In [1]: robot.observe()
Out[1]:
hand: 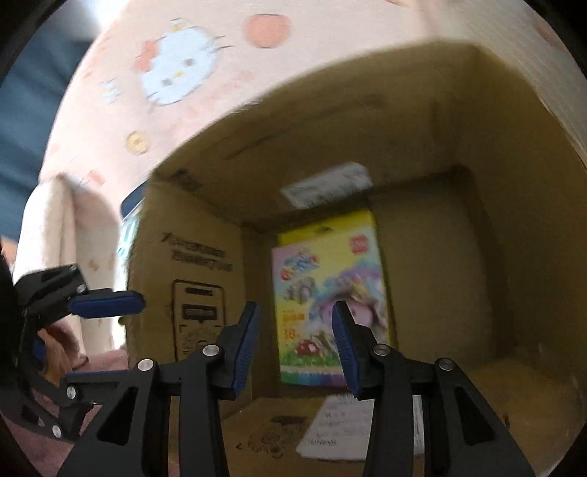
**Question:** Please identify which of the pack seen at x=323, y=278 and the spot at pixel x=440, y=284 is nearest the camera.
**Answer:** Going with the spot at pixel x=440, y=284.

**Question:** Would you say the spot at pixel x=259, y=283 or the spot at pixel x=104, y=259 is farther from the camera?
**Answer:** The spot at pixel x=104, y=259 is further away.

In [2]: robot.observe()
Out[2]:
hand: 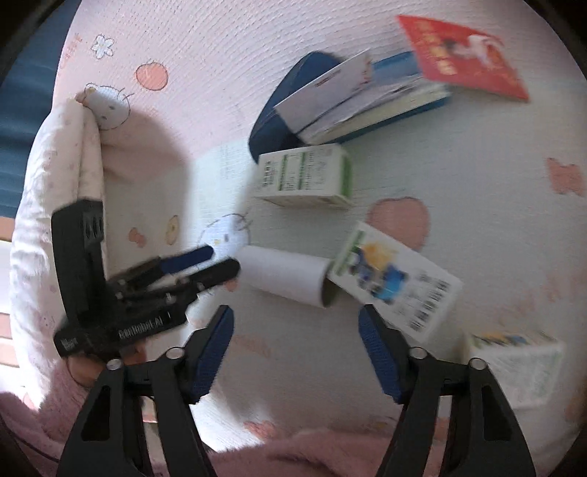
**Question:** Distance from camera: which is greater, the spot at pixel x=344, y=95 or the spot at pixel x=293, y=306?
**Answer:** The spot at pixel x=293, y=306, I'd say.

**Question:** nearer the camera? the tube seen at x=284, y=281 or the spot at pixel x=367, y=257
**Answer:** the spot at pixel x=367, y=257

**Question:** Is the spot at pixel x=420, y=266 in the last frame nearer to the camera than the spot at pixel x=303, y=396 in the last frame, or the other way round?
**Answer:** Closer: the spot at pixel x=420, y=266 in the last frame

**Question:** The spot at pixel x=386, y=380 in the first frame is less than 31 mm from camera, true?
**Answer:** nope

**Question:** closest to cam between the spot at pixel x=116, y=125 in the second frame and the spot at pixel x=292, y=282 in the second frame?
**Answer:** Should be the spot at pixel x=292, y=282 in the second frame.

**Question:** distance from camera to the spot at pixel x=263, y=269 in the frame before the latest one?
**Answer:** Around 285 mm.

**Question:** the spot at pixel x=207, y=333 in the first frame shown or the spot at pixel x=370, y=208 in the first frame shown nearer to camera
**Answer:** Closer: the spot at pixel x=207, y=333 in the first frame shown

